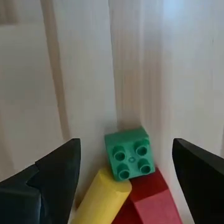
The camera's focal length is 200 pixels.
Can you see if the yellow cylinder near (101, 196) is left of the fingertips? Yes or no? yes
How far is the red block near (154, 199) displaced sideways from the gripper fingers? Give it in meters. That's 0.026 m to the right.
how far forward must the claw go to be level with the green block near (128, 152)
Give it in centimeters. 3.3 cm ahead.
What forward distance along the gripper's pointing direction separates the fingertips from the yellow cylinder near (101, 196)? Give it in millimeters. The yellow cylinder near (101, 196): 27 mm.
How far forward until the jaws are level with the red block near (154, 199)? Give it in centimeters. 2.5 cm along the approach axis.
